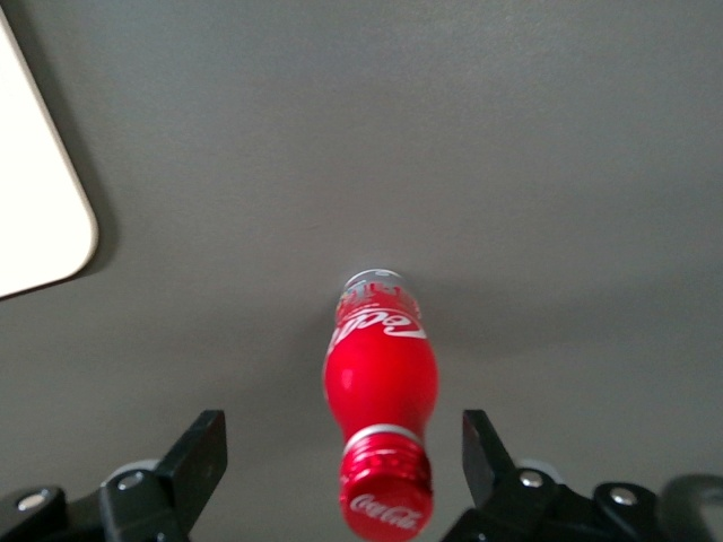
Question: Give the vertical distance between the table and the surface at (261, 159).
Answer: 0mm

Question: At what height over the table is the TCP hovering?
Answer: 151mm

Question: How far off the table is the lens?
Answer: 290mm

